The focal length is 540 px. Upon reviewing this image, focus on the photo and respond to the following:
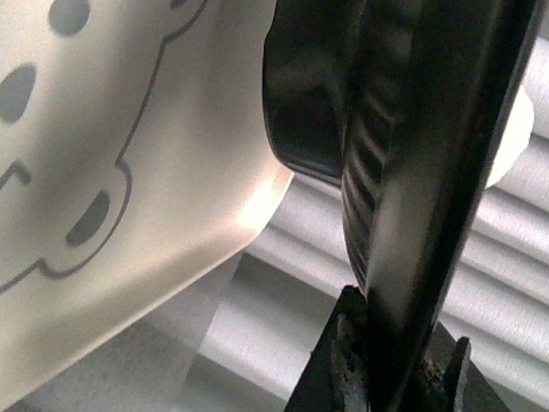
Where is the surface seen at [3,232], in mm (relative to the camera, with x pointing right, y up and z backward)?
(-55, -5, -115)

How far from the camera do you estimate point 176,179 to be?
0.189 m

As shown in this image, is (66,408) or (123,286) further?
(66,408)

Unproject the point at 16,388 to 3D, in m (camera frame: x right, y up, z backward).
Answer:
(-0.060, -0.043, -0.132)

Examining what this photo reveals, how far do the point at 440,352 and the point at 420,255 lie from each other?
2.0cm

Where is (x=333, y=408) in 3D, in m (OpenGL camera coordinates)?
(0.008, -0.026, -0.069)

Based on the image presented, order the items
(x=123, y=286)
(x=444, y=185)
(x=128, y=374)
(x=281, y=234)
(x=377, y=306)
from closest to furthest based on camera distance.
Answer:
(x=444, y=185) → (x=377, y=306) → (x=123, y=286) → (x=128, y=374) → (x=281, y=234)

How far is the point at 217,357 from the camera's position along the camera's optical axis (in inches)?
15.67

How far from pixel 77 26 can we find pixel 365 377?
3.30 inches

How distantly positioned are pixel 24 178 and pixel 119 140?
32 millimetres

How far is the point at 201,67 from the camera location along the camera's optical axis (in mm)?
162

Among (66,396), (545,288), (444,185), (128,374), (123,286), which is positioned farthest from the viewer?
(545,288)

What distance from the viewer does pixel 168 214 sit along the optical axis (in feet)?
0.648

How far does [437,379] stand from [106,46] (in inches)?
3.69

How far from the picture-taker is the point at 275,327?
0.390 m

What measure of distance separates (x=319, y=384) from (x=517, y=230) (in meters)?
0.267

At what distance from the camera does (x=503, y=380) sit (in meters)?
0.324

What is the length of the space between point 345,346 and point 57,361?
97 mm

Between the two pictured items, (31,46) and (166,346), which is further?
(166,346)

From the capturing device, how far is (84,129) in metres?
0.124

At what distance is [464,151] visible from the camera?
0.188 feet

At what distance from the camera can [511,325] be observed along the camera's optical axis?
1.024 feet

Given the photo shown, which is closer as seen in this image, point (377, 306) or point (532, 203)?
point (377, 306)
